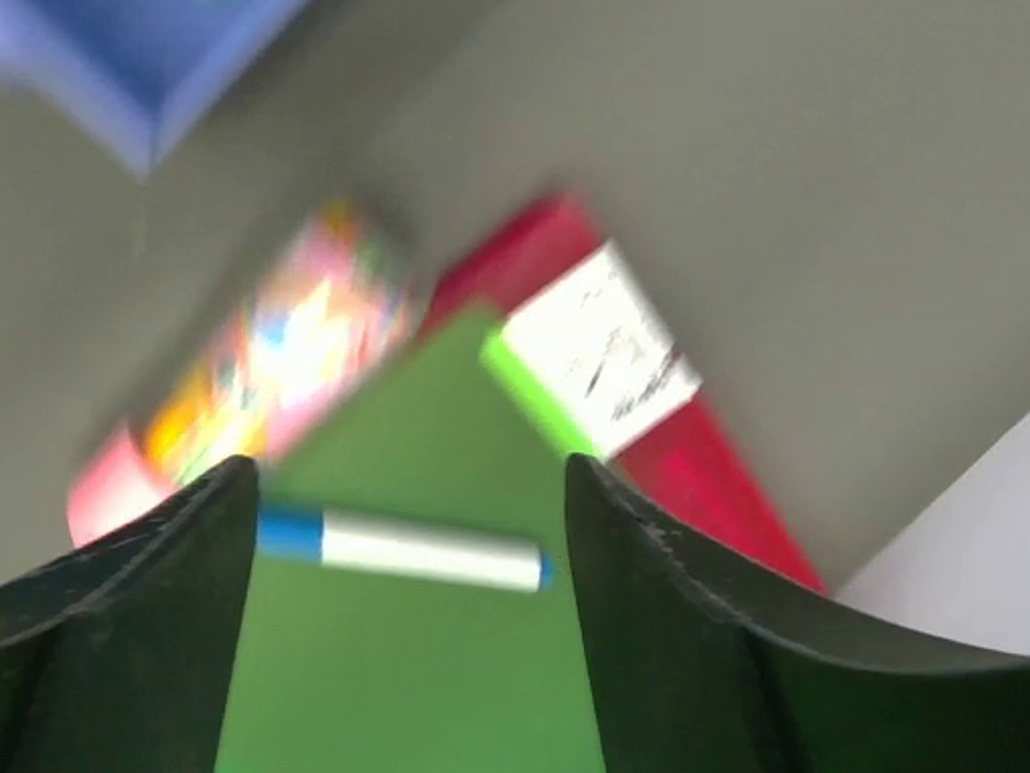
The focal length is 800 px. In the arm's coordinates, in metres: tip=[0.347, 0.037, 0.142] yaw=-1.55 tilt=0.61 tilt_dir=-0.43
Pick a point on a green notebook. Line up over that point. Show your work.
Green notebook: at (410, 715)
Spot straight below the gripper: (327, 344)
Error right in the image ≈ 0.035 m
Error up in the image ≈ -0.177 m
Image right, in the arm's axes = (cos(yaw), sin(yaw)) = (cos(-1.55), sin(-1.55)) = (0.021, -1.000)
Image up, in the arm's axes = (-sin(yaw), cos(yaw)) = (1.000, 0.021)
Move = error right × image right + error up × image up = 0.035 × (0.021, -1.000) + (-0.177) × (1.000, 0.021) = (-0.176, -0.039) m
Target = tip + move = (0.347, 0.037) + (-0.176, -0.039) = (0.171, -0.002) m
Length of the move = √((-0.176)² + (-0.039)²) = 0.180 m
Lined up already (within 0.02 m)? 0.180 ≥ 0.02, so no
